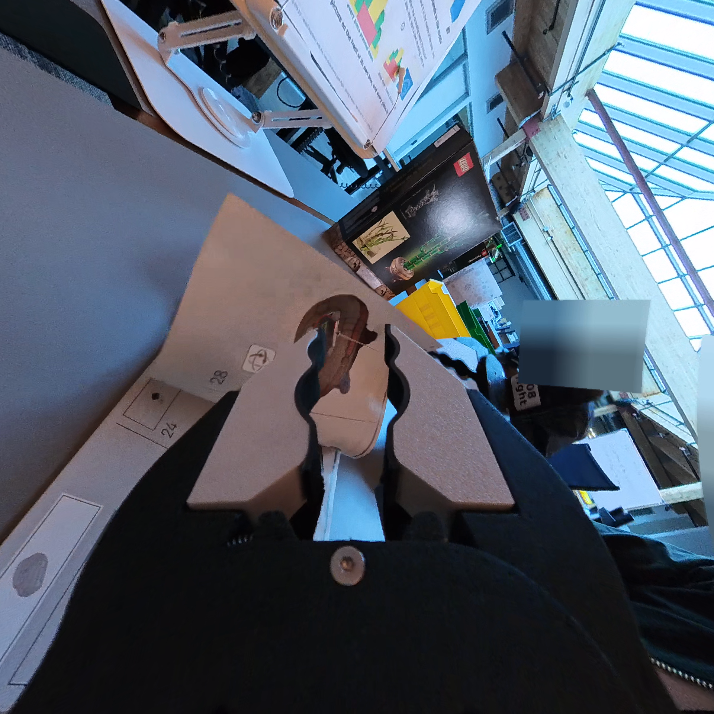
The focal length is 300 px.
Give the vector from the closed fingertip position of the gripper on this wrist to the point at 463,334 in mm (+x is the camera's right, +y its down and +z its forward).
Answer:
(296, -48, 681)

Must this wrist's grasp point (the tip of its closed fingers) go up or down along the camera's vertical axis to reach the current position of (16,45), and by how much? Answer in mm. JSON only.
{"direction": "up", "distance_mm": 196}

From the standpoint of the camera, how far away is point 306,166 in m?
0.622

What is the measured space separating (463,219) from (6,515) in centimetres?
60.3

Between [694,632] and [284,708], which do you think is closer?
[284,708]

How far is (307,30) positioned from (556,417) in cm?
41.8

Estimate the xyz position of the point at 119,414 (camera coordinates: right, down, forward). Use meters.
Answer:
(-0.124, 0.030, 0.156)

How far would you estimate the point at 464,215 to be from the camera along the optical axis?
20.47 inches

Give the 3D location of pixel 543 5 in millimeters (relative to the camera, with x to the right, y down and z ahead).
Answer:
(2740, -5160, 4392)

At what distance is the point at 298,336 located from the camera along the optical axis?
176 millimetres

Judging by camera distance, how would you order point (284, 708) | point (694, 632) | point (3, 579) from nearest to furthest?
point (284, 708)
point (3, 579)
point (694, 632)

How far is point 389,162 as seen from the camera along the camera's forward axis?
114.12 inches

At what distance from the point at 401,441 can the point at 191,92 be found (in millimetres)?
475

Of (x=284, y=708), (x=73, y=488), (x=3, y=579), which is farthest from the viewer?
(x=73, y=488)

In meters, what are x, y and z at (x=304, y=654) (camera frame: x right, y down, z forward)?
(-0.007, 0.041, 0.041)

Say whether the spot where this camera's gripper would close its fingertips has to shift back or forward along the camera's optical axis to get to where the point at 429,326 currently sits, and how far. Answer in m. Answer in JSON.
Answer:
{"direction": "forward", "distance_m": 0.517}

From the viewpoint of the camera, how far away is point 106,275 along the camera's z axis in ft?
0.597

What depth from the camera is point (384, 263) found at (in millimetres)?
573

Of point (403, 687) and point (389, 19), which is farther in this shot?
point (389, 19)

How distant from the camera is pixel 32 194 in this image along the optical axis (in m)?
0.168

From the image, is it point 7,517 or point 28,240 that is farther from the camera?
point 28,240

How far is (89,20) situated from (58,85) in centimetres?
12.8

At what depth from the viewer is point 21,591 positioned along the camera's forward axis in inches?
4.26

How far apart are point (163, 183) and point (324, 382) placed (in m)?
0.225

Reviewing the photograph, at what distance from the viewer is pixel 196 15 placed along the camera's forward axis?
139.5 centimetres

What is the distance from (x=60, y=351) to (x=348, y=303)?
0.482 feet

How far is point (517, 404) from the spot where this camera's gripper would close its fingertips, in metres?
0.244
